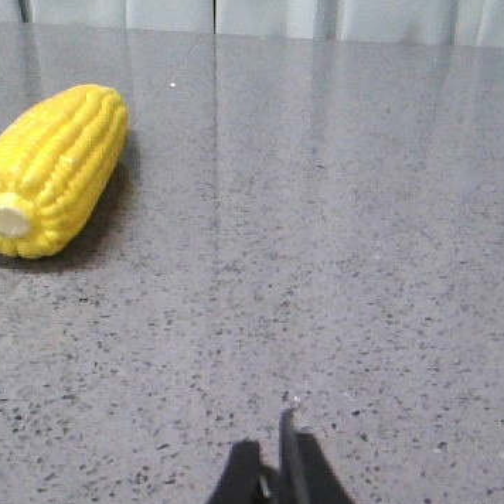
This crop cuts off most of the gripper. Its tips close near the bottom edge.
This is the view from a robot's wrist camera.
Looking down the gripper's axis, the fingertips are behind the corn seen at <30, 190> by 17.6 centimetres.
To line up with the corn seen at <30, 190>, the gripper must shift left.
